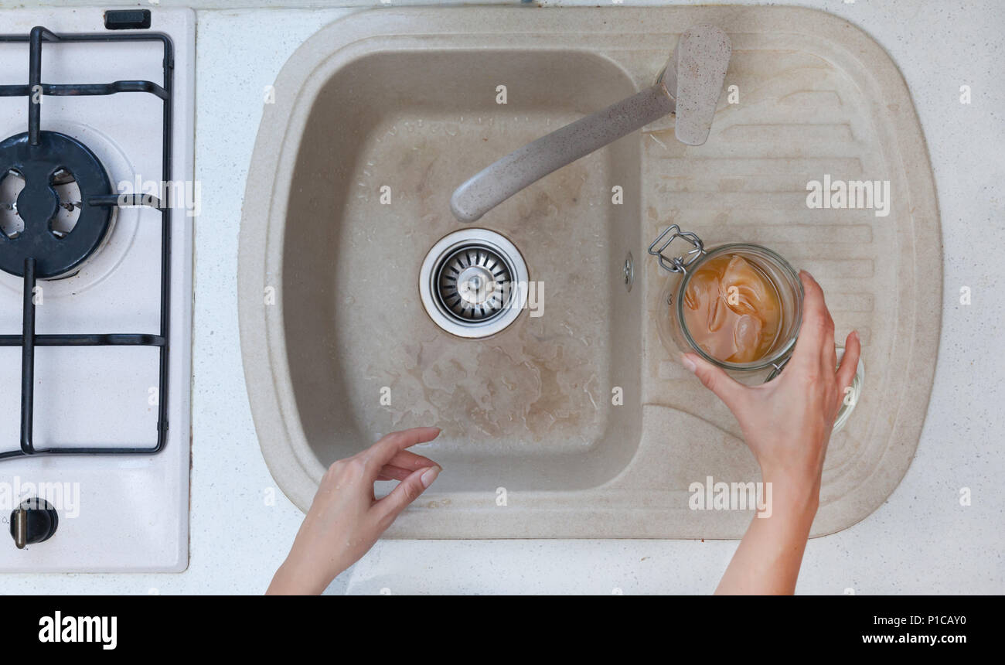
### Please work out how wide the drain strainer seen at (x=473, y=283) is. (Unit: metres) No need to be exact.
I'd estimate 0.11 metres.

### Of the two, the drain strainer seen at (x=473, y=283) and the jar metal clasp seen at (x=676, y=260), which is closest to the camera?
The jar metal clasp is closer.

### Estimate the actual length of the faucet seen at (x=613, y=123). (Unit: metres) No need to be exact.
It measures roughly 0.24 metres.

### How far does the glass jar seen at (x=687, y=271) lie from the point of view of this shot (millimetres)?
It's roughly 651 millimetres from the lens.

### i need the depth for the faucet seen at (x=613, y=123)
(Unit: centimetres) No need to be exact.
It's about 58 centimetres away.

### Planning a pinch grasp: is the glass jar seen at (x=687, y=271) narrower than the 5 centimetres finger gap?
no

